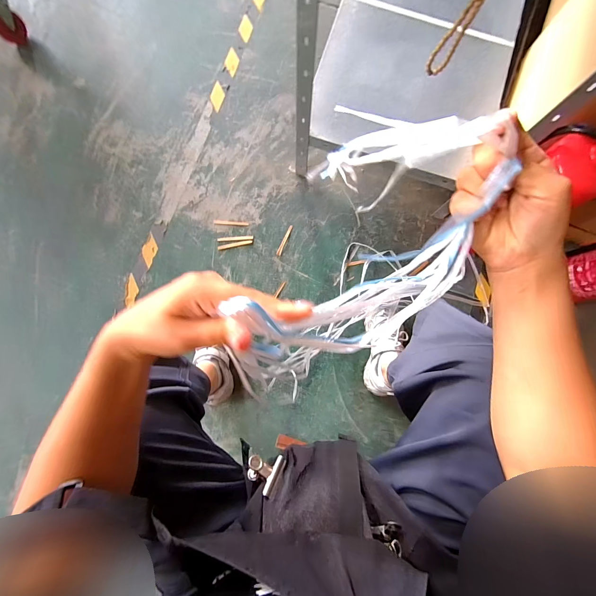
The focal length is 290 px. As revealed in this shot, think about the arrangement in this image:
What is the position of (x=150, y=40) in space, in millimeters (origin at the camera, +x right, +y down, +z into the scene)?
(-532, -928, 1039)

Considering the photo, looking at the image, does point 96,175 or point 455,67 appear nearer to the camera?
point 455,67

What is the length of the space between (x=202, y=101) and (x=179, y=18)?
1.249ft

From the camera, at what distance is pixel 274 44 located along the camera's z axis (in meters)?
1.039

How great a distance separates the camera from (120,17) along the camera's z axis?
1.067m

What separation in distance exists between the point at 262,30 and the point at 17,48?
0.876 meters

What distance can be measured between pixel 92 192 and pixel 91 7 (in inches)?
30.36

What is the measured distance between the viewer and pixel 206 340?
206mm

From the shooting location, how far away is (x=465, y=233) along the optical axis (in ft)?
0.858

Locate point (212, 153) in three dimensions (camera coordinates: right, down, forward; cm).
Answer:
(-28.3, -47.8, 95.0)

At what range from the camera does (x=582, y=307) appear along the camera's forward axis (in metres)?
0.914

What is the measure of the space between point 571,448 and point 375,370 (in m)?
0.530

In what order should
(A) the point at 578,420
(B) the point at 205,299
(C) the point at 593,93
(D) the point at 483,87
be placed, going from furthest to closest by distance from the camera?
(D) the point at 483,87
(C) the point at 593,93
(A) the point at 578,420
(B) the point at 205,299

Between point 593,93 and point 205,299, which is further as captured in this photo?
point 593,93

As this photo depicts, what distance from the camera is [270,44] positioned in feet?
3.414

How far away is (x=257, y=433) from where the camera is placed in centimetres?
81.8

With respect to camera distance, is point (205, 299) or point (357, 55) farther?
point (357, 55)

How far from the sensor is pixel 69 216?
88.7cm

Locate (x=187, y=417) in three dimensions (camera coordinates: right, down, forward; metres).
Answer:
(-0.160, 0.174, 0.417)

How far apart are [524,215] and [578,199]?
0.526 metres

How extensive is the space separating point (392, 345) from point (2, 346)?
110.1 centimetres

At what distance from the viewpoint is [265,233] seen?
912mm

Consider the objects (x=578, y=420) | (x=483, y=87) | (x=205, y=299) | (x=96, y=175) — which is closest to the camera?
(x=205, y=299)
